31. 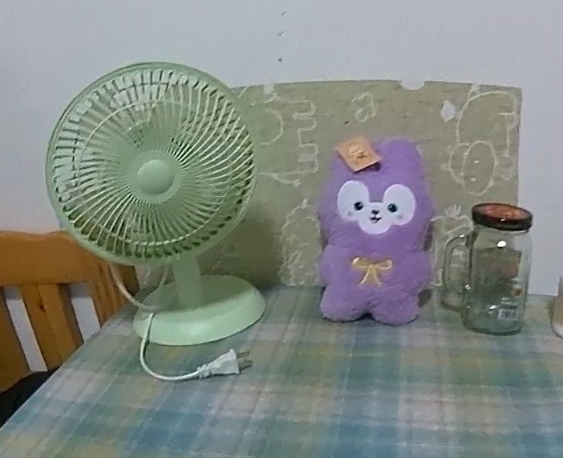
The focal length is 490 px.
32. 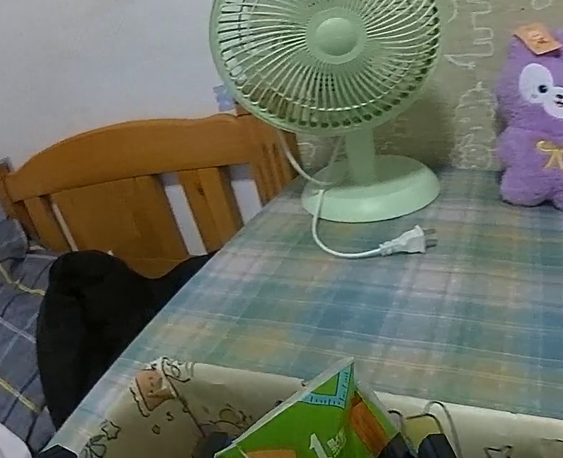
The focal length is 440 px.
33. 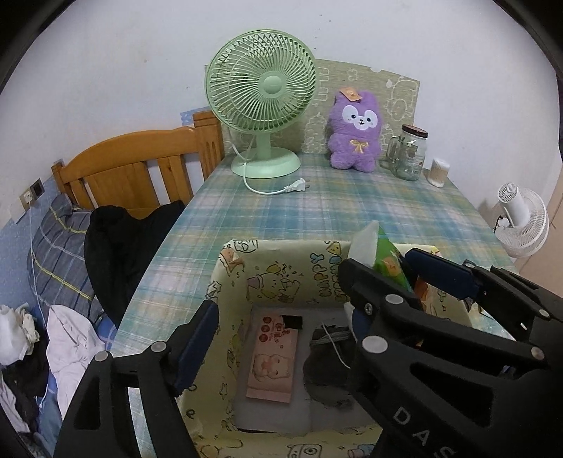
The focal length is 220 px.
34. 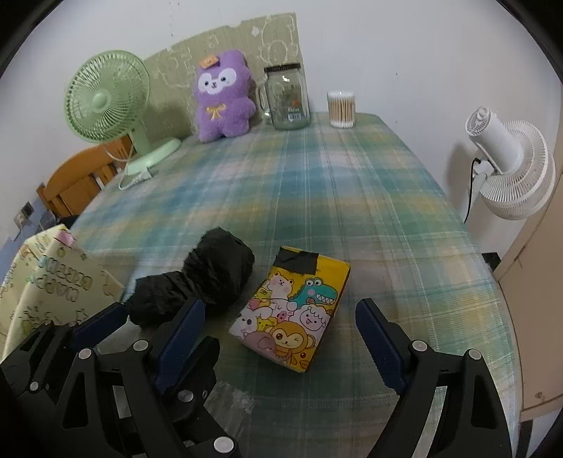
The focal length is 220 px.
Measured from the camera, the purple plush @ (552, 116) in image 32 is 0.395 meters away.
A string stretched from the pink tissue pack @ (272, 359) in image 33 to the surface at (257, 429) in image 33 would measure 0.069 meters.
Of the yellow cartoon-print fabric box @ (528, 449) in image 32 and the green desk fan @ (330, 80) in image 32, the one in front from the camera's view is the yellow cartoon-print fabric box.
